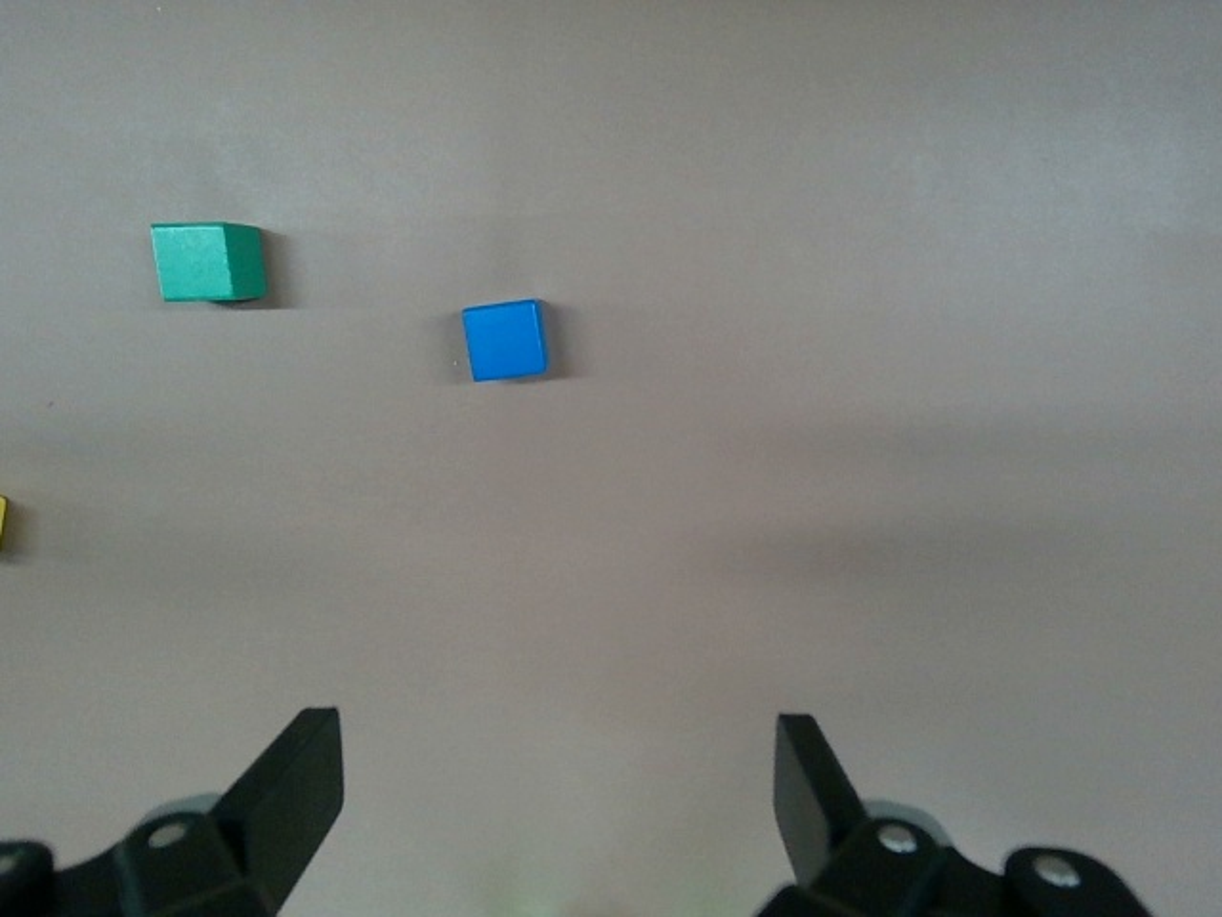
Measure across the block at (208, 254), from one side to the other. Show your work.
True size ≈ 4.9 cm
Opposite edges: (207, 224), (210, 301)
Size in pixels = √((210 − 207)² + (301 − 224)²) = 77 px
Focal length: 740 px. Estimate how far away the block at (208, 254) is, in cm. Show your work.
Depth = focal length × true size / size in pixels = 740 × 4.9 / 77 = 47.1 cm
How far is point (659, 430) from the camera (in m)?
0.563
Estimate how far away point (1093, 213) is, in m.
0.528
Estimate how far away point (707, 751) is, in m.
0.631
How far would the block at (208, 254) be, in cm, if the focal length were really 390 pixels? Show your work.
Depth = focal length × true size / size in pixels = 390 × 4.9 / 77 = 24.8 cm
